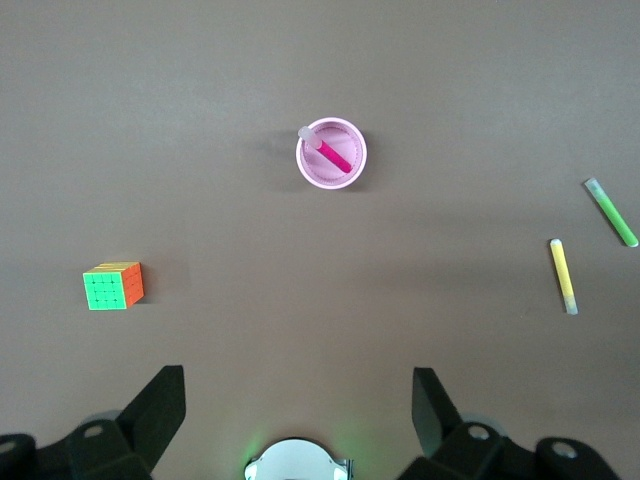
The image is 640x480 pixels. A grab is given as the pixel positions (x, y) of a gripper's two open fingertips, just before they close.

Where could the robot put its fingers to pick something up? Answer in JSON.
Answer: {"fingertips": [[92, 266], [136, 305]]}

